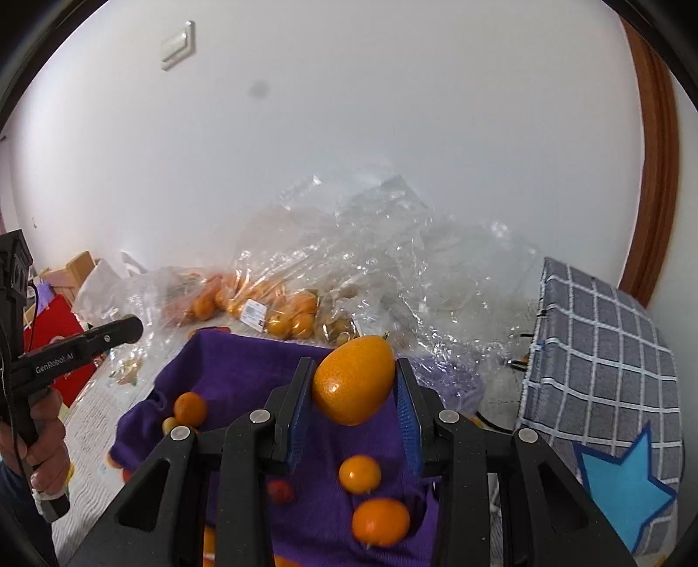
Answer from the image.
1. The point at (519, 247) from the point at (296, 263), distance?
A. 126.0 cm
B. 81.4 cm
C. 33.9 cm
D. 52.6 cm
C.
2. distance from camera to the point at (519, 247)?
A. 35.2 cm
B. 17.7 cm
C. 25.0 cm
A.
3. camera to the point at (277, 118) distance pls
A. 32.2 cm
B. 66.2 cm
A.
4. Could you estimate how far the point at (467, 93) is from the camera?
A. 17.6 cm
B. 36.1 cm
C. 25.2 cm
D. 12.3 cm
C.
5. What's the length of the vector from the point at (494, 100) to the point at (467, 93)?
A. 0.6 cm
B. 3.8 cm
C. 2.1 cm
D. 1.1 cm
B.
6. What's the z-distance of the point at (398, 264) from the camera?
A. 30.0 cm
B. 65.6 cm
A.
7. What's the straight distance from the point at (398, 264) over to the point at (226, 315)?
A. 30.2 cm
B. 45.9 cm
A.
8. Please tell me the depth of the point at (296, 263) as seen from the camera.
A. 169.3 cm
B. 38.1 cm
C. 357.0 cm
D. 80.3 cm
B.
